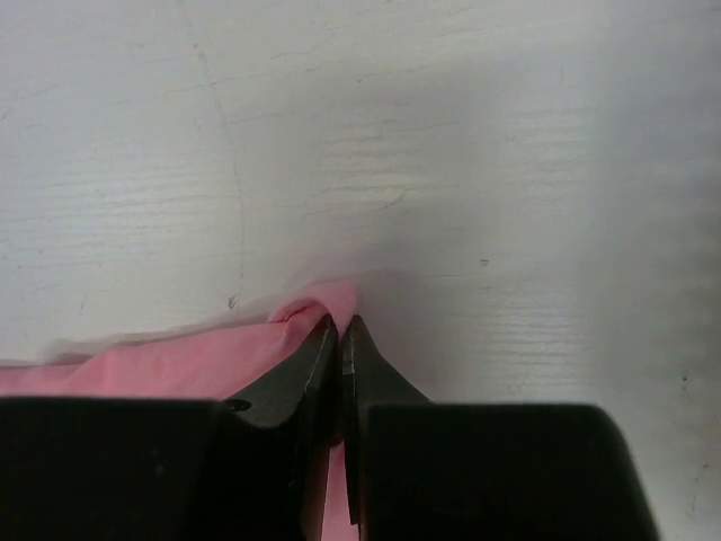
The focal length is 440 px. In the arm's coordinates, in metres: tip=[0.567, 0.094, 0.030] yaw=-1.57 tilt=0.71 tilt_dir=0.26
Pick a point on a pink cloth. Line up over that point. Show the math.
Pink cloth: at (214, 363)
Where the gripper would land: (347, 319)
Offset right in the picture ≈ -0.050 m
Offset up in the picture ≈ -0.019 m
Picture right, in the arm's axes = (cos(yaw), sin(yaw)) = (cos(-1.57), sin(-1.57)) = (0.001, -1.000)
Picture up, in the arm's axes = (-sin(yaw), cos(yaw)) = (1.000, 0.001)
Move = offset right × picture right + offset up × picture up = -0.050 × (0.001, -1.000) + (-0.019) × (1.000, 0.001) = (-0.019, 0.050) m
Target = tip + move = (0.567, 0.094) + (-0.019, 0.050) = (0.548, 0.144) m
Distance to move = √((-0.019)² + 0.050²) = 0.053 m
Already lined up (within 0.02 m)? 0.053 ≥ 0.02, so no
